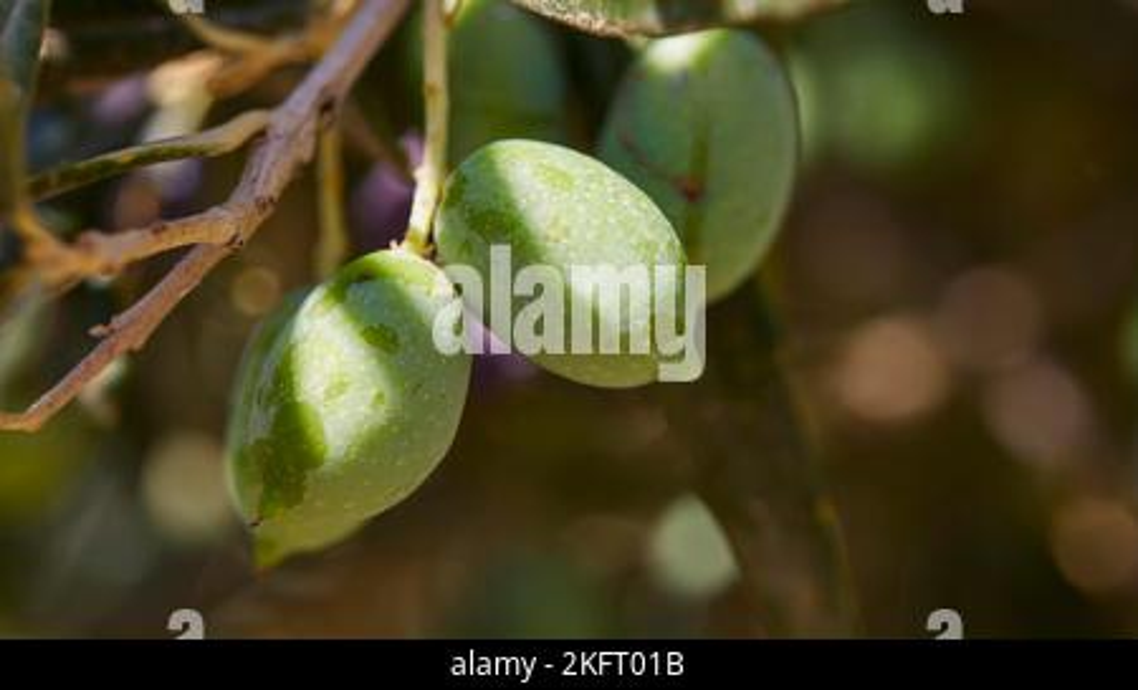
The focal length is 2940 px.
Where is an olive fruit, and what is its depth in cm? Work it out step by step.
Location: (345, 403)
Endpoints: (259, 564), (421, 259)
Size in pixels = √((421 − 259)² + (564 − 259)²) = 345 px
Physical size ≈ 2.5 cm
Distance from the camera = focal length × physical size / size in pixels = 2940 × 2.5 / 345 = 21.3 cm
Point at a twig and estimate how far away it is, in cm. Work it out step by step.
Location: (150, 155)
Endpoints: (29, 188), (266, 122)
Size in pixels = √((266 − 29)² + (188 − 122)²) = 246 px
Physical size ≈ 1.8 cm
Distance from the camera = focal length × physical size / size in pixels = 2940 × 1.8 / 246 = 21.5 cm
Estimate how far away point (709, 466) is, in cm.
27.5
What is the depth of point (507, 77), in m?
0.26
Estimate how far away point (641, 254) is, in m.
0.21
